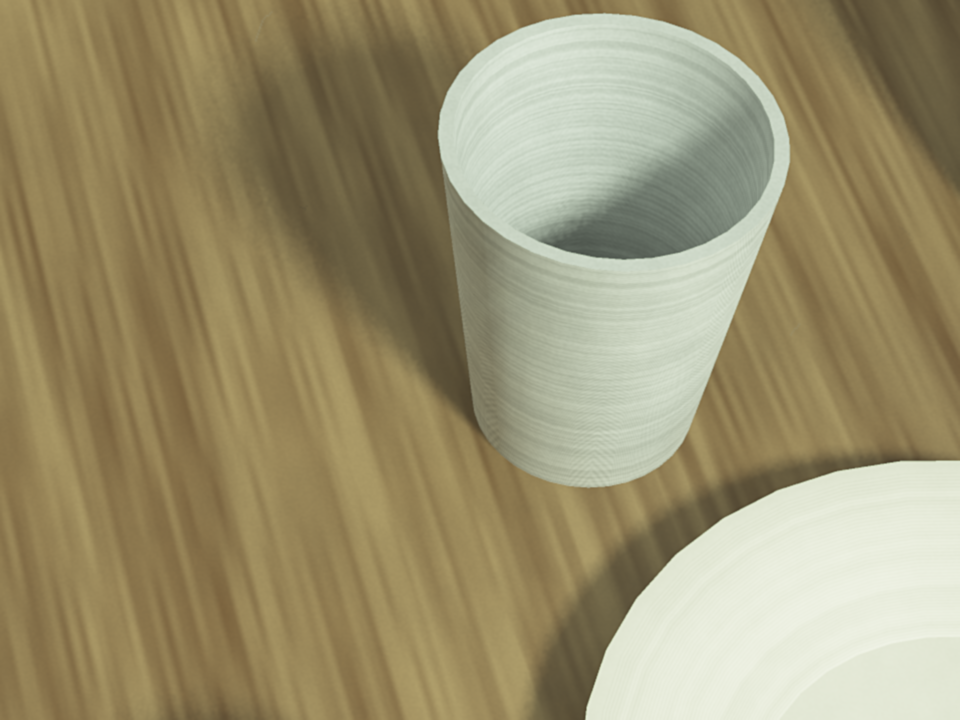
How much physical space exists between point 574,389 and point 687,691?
2.63 inches

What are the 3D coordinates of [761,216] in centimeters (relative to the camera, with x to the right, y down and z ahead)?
(5.6, -2.9, 57.2)

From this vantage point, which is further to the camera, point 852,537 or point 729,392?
point 729,392

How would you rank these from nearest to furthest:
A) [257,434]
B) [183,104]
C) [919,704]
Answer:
[919,704]
[257,434]
[183,104]

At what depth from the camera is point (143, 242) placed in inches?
26.51

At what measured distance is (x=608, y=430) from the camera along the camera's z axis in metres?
0.614

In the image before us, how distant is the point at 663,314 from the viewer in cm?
57.8

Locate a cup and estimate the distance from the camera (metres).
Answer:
(606, 184), 0.634 metres

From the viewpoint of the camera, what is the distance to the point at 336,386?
25.56 inches

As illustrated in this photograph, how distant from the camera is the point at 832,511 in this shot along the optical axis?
61.3cm

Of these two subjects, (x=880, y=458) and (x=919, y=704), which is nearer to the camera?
(x=919, y=704)

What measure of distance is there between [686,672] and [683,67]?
0.417 feet

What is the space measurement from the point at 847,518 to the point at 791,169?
116mm

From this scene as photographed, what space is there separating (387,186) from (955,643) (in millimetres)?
178

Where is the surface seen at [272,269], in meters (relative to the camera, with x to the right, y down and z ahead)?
(-0.048, -0.021, 0.670)

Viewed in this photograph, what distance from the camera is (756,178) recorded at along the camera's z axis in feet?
1.958

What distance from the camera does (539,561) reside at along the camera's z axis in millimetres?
622

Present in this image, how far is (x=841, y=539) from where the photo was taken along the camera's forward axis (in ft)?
2.007
